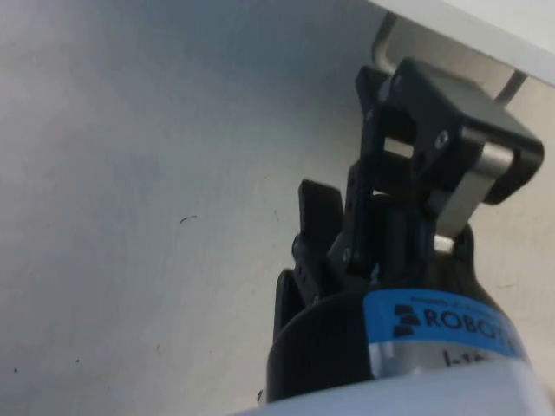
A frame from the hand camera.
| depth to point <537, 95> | 458 millimeters |
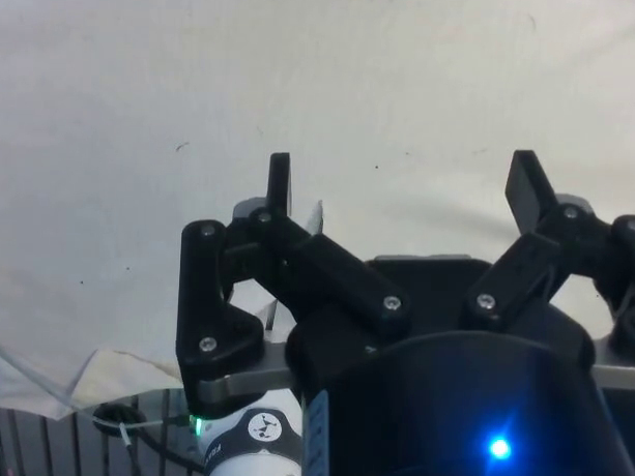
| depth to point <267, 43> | 575 millimeters |
